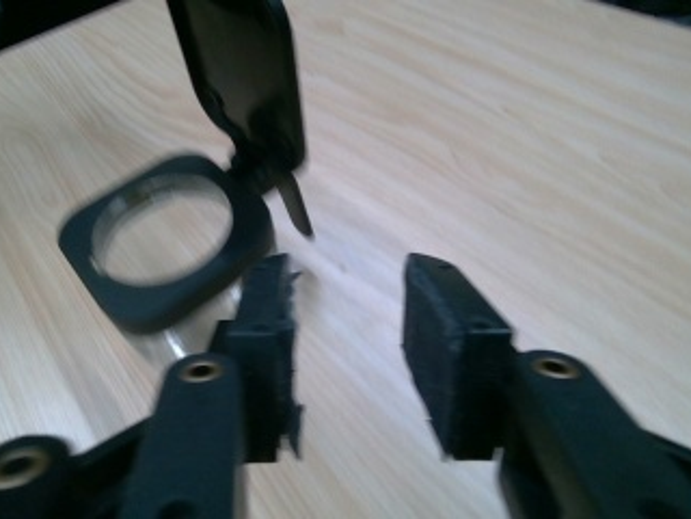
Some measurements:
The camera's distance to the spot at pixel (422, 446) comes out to 8 inches.
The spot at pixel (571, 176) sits 12 inches from the camera.
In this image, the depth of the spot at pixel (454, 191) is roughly 12 inches.
